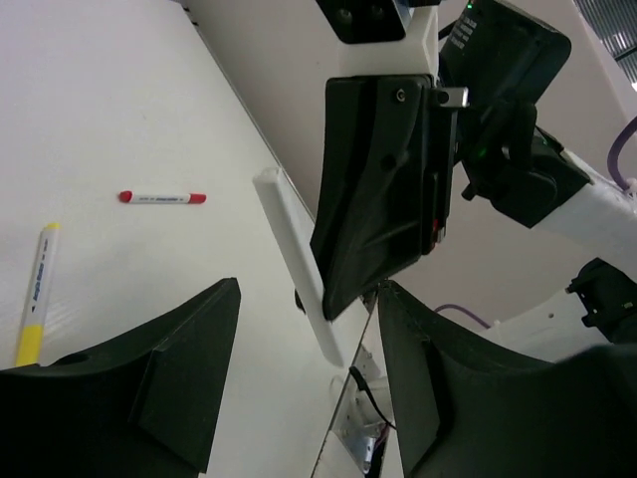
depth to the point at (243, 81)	83 cm.
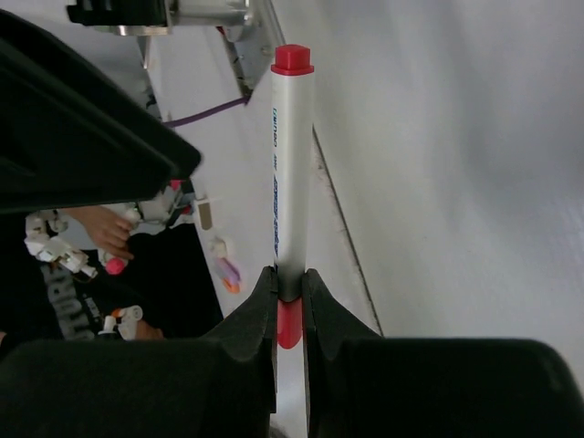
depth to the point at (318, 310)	10 cm.
